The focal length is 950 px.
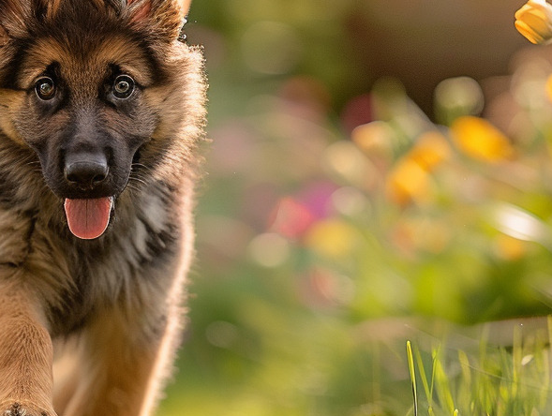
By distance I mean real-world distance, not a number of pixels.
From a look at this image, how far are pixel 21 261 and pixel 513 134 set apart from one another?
3591 millimetres

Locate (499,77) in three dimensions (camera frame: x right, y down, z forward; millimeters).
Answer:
(2105, -1244, 9180)

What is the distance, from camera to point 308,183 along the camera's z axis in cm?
651

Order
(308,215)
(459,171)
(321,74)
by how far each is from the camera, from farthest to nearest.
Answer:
(321,74)
(308,215)
(459,171)

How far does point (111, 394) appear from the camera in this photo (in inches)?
104

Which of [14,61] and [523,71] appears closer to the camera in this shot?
[14,61]

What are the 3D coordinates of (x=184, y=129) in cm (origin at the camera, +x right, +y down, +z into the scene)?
(-24, -21, 252)

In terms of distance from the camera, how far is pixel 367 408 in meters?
3.44

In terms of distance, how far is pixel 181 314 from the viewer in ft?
9.69

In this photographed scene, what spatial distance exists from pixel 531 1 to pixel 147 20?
1030 millimetres

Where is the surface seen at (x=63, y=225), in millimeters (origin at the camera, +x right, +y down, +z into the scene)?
(-545, 45, 2415)

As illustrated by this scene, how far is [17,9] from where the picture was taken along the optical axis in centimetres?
216

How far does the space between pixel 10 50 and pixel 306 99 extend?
5429 mm

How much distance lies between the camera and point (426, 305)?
3849 mm

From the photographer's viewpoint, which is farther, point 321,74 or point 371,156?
point 321,74

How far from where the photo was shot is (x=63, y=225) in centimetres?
241

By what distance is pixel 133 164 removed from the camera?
2.39m

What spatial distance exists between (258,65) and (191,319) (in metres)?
3.01

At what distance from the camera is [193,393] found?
5.30 metres

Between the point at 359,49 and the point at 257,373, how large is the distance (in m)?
5.48

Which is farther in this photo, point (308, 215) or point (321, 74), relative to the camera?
point (321, 74)

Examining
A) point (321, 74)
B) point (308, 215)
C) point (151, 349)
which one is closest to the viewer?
point (151, 349)

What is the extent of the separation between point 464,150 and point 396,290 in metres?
0.67
